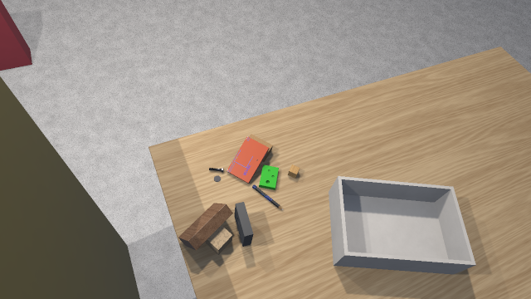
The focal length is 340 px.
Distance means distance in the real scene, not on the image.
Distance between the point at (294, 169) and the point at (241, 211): 226 millimeters
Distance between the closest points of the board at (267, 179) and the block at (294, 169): 30 millimeters
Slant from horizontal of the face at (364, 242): 0 degrees
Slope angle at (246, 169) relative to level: 20 degrees
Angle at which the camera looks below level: 57 degrees
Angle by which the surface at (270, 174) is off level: 1 degree
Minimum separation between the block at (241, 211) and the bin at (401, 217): 215 millimeters
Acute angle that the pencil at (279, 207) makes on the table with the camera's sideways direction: 39 degrees
